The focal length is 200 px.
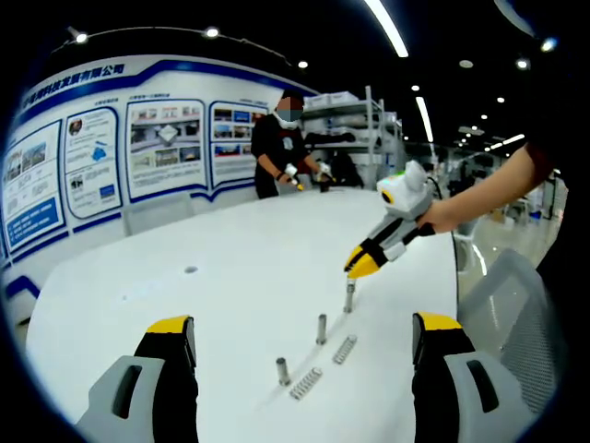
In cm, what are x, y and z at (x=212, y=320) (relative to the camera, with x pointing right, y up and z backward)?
(-16.0, -17.2, -30.2)

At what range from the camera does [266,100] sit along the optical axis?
96.45 inches

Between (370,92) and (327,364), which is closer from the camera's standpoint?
(327,364)

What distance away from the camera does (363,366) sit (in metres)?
0.21

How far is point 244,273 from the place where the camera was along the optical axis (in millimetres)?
462

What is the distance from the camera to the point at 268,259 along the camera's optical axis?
1.745ft

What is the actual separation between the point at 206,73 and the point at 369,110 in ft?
6.62

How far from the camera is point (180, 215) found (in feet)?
3.08

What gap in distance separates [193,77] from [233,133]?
95.5cm

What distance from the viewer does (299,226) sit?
2.591ft

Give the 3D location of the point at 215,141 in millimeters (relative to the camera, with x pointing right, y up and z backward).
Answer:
(-1028, 1023, -2051)

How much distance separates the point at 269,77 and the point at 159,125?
1.83 metres

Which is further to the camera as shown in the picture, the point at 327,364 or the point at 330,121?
the point at 330,121

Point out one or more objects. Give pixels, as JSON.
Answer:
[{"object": "mesh chair", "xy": [516, 314]}]

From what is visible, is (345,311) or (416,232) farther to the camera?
(345,311)

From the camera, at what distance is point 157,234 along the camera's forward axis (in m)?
0.73

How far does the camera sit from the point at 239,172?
7.984 feet

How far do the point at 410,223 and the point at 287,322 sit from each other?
10.22 inches
